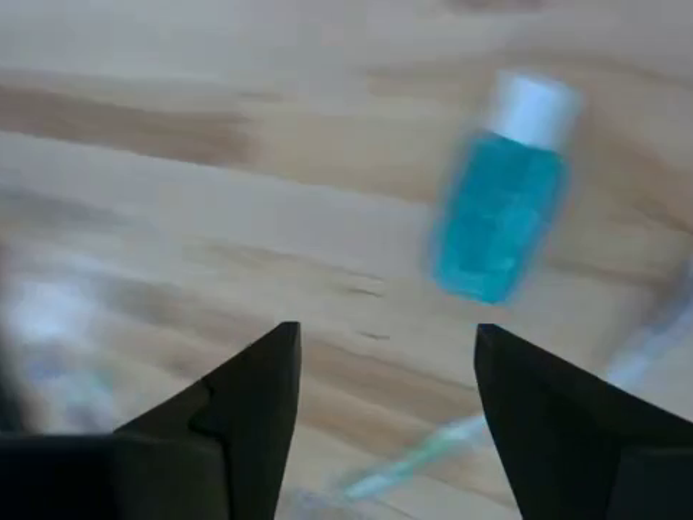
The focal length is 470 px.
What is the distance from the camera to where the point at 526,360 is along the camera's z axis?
3.31 inches

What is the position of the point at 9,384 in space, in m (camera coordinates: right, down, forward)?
(-0.388, 0.144, 0.532)

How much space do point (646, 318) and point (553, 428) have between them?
0.146 m

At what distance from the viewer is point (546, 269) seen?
19.9 cm

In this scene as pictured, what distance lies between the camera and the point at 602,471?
0.201 ft

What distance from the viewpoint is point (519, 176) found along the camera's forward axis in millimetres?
183

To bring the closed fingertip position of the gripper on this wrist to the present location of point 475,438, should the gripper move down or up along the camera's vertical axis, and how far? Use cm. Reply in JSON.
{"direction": "down", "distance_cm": 7.9}

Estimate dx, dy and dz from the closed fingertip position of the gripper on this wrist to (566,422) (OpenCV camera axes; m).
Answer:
(0.023, 0.005, -0.040)

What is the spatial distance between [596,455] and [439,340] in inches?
7.02

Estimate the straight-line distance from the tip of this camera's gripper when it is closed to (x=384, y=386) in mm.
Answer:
171

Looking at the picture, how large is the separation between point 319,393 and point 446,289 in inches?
4.81

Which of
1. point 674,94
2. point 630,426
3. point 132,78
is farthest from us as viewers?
point 132,78

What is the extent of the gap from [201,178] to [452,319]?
157mm

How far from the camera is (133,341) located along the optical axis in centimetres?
37.3

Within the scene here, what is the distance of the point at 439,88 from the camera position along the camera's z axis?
0.612 feet

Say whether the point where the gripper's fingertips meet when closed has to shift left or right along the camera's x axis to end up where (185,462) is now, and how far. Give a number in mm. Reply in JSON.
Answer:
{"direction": "left", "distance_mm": 27}

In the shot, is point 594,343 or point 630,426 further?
point 594,343

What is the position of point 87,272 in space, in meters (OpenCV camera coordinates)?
(-0.200, 0.010, 0.359)

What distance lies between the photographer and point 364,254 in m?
0.237

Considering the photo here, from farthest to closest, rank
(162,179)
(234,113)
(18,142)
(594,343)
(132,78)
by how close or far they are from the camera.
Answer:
(18,142) → (162,179) → (132,78) → (234,113) → (594,343)

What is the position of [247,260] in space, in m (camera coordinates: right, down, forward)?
(-0.058, 0.000, 0.276)

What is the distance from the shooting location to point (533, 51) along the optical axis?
16.7cm

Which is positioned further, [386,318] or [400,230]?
[386,318]

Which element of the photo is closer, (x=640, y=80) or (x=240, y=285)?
(x=640, y=80)

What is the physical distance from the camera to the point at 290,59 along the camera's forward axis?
0.209m

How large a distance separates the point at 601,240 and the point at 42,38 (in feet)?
1.037

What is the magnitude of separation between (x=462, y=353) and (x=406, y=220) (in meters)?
0.074
